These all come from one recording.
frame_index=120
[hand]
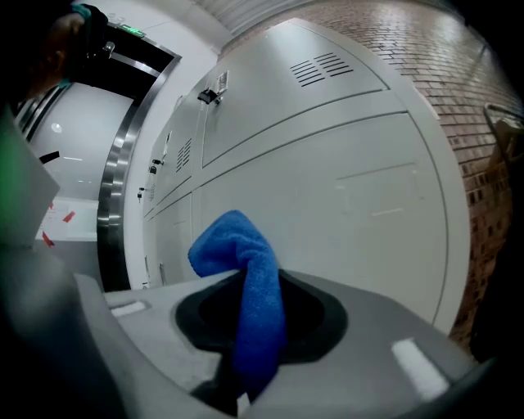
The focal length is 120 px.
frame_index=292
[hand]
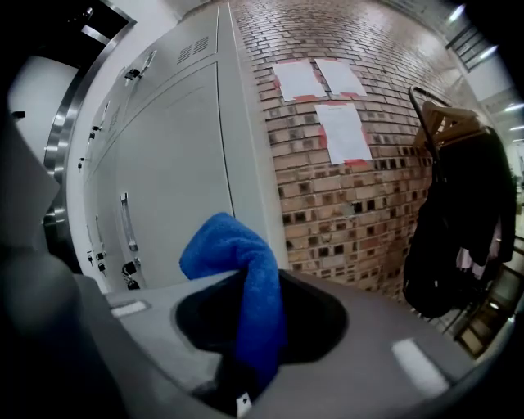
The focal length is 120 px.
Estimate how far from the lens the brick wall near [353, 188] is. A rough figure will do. 47 cm
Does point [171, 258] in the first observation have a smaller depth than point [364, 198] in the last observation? yep
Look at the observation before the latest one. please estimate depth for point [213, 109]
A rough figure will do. 20 cm
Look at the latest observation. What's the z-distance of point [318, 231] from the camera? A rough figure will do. 52 cm
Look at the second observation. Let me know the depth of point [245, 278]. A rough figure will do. 9 cm
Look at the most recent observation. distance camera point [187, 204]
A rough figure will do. 14 cm
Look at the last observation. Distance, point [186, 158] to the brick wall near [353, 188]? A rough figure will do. 60 cm
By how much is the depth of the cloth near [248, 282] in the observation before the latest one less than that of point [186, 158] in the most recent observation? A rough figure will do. 4 cm
